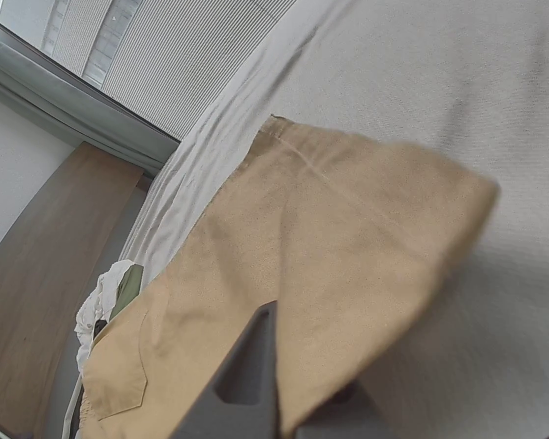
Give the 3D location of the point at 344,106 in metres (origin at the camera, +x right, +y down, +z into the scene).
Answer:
(0.050, -0.078, 0.163)

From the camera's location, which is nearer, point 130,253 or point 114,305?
point 114,305

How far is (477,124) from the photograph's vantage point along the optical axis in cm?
7.9

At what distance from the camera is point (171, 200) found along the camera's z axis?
0.568 meters

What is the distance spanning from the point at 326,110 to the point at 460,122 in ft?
0.363

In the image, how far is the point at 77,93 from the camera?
0.915 metres

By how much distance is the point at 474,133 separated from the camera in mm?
80

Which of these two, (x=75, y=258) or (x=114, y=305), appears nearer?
(x=114, y=305)

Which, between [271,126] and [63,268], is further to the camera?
[63,268]

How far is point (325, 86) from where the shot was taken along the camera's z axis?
0.666 feet

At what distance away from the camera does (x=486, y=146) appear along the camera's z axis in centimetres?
7.4

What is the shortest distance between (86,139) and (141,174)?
1.154ft

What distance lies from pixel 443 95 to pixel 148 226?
76.9 centimetres

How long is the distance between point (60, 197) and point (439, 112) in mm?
1328

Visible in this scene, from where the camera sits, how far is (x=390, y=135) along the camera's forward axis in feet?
0.383

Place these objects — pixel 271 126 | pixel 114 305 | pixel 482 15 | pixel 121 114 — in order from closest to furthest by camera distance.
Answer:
pixel 482 15, pixel 271 126, pixel 114 305, pixel 121 114

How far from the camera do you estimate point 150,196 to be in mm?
1046

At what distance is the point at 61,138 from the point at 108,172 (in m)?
0.347

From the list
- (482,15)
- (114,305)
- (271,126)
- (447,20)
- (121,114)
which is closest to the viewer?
(482,15)

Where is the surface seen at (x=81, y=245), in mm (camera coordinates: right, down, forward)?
(-792, 133, 915)

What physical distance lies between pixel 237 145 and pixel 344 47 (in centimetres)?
18.3

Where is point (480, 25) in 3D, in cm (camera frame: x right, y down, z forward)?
(11.0, -9.7, 8.5)

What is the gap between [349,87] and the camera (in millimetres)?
170
